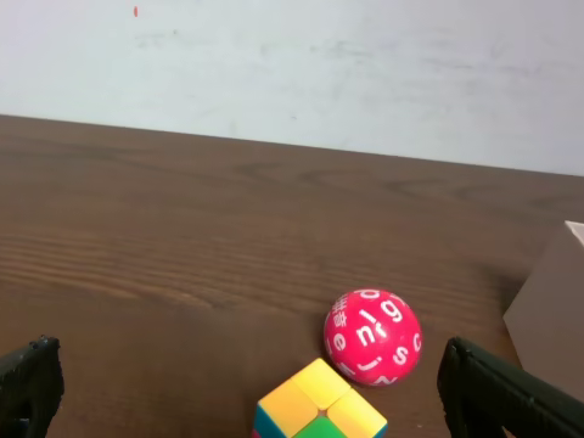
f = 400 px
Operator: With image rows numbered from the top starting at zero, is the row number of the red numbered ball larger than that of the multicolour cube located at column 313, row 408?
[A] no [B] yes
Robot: A
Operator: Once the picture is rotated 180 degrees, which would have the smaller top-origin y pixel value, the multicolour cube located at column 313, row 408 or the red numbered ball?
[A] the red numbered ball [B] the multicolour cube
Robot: B
